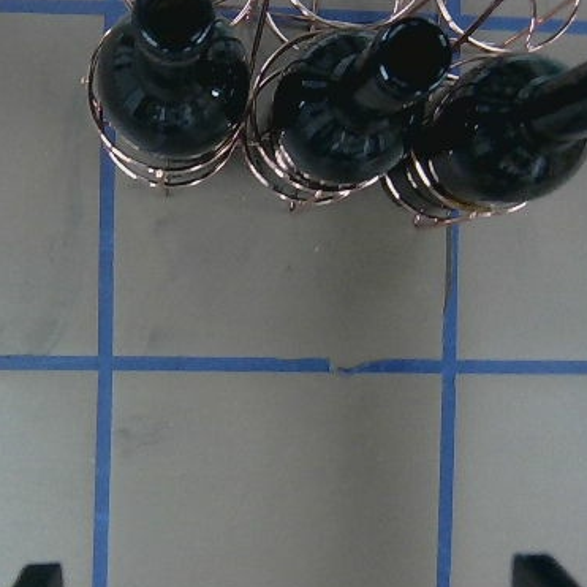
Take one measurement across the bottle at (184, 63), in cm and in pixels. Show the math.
Actual size ≈ 7.0 cm
Edge pixels: (106, 117), (231, 31)
Size in the image = √((231 - 106)² + (117 - 31)²) = 152 px
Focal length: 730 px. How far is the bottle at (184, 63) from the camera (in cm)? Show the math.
Depth = focal length · actual size / size in the image = 730 · 7.0 / 152 = 33.6 cm
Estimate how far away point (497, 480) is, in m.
0.514
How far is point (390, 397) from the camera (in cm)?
50.8
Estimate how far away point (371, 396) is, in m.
0.507
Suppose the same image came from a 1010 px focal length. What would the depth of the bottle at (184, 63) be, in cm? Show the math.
Depth = focal length · actual size / size in the image = 1010 · 7.0 / 152 = 46.5 cm
